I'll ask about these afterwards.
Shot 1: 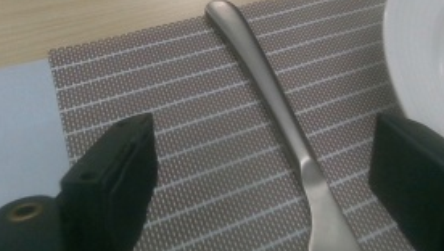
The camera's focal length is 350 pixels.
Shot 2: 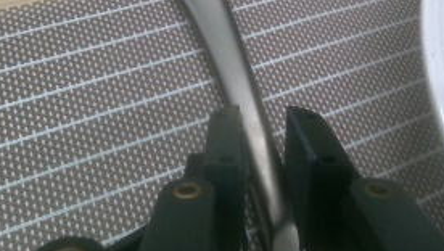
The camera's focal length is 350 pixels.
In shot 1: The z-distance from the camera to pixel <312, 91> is 17.7 cm.
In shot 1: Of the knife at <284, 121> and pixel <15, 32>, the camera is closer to the knife at <284, 121>.
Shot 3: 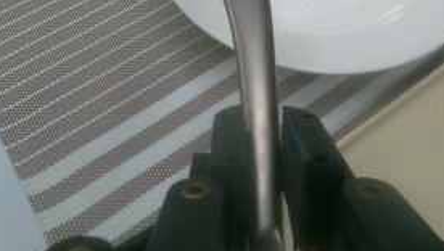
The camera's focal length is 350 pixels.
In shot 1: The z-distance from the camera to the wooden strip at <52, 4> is 21.7 cm.
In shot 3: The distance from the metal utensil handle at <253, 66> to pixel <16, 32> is 21.2 cm.
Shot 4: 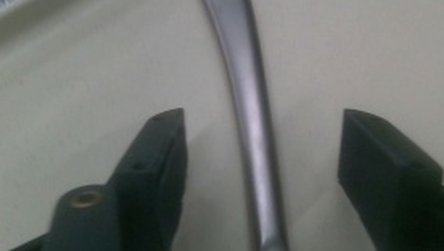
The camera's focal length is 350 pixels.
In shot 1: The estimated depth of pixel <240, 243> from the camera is 14.0 cm.
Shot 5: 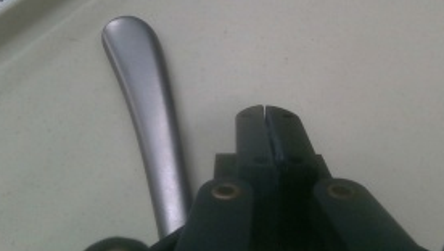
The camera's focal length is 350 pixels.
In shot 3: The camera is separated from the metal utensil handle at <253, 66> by 9.5 cm.
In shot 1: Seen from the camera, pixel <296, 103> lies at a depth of 17.3 cm.
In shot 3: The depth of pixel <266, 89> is 9.3 cm.
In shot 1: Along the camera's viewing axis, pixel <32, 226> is 6.4 cm out.
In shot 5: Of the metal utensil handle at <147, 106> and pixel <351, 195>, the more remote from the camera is the metal utensil handle at <147, 106>.
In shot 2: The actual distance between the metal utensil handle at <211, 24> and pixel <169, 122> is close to 3.7 cm.
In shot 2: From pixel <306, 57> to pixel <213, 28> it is 3.6 cm.
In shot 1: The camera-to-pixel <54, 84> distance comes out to 16.7 cm.
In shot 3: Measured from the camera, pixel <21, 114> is 21.3 cm away.
